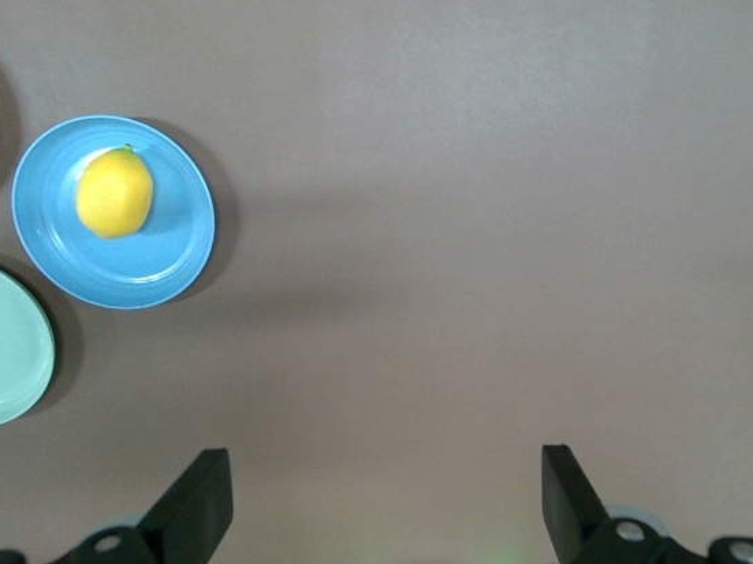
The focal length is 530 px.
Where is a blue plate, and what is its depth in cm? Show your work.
Position in the image: (133, 272)
Endpoints: (12, 211), (213, 211)
Span in pixels = 213 - 12 = 201 px
Physical span ≈ 19.8 cm
Distance from the camera = focal length · physical span / span in pixels = 530 · 19.8 / 201 = 52.2 cm
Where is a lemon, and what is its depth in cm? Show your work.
Position in the image: (114, 191)
Endpoints: (96, 158), (133, 233)
Span in pixels = √((133 - 96)² + (233 - 158)²) = 84 px
Physical span ≈ 7.6 cm
Distance from the camera = focal length · physical span / span in pixels = 530 · 7.6 / 84 = 48.0 cm
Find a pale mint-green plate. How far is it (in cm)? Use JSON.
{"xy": [17, 331], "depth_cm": 56.6}
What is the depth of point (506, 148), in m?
0.557
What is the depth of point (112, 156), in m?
0.498
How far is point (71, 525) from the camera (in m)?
0.641
